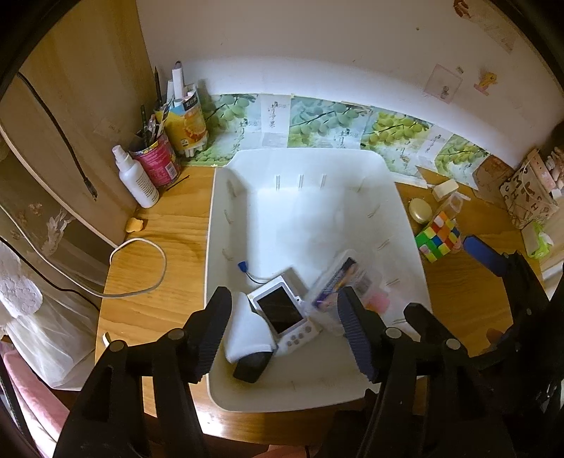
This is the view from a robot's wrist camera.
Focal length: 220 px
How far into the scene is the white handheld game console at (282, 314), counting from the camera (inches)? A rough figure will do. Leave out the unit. 10
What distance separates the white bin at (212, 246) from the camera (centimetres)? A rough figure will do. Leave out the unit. 23
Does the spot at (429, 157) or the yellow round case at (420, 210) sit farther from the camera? spot at (429, 157)
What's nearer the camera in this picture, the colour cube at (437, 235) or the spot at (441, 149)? colour cube at (437, 235)
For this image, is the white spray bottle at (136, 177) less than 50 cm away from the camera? Yes
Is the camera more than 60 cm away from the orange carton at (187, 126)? No
